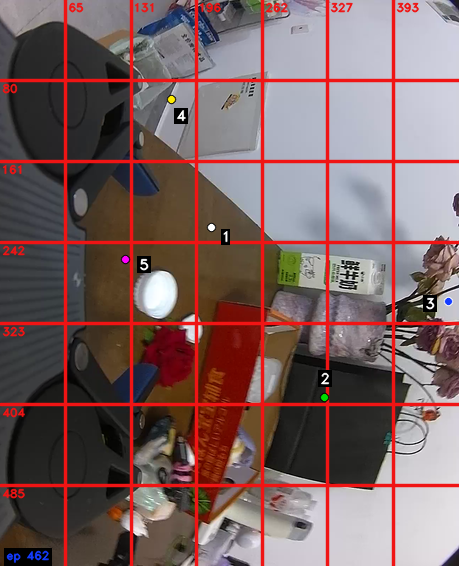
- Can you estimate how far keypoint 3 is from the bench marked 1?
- That's roughly 58.2 cm.
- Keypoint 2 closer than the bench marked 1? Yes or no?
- No
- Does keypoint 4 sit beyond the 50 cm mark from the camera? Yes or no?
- Yes
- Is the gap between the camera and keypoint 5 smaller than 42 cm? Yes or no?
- Yes
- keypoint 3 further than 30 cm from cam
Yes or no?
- Yes
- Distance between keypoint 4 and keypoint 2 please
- About 132.7 cm, straight-line.
